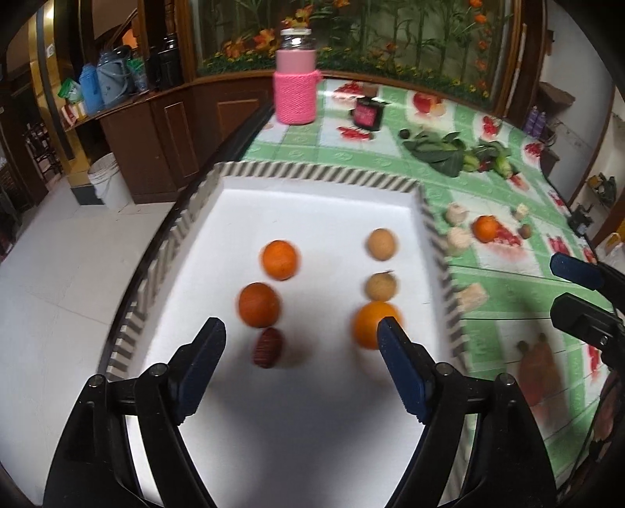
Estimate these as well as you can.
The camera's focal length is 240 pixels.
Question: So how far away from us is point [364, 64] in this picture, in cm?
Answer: 90.9 centimetres.

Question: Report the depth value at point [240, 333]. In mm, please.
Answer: 163 millimetres.

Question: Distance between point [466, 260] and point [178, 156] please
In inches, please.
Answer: 57.7 inches.

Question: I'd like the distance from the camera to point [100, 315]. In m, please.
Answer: 0.888 metres.

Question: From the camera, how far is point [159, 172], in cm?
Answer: 121.5 centimetres.

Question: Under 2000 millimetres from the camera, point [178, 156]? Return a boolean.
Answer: True

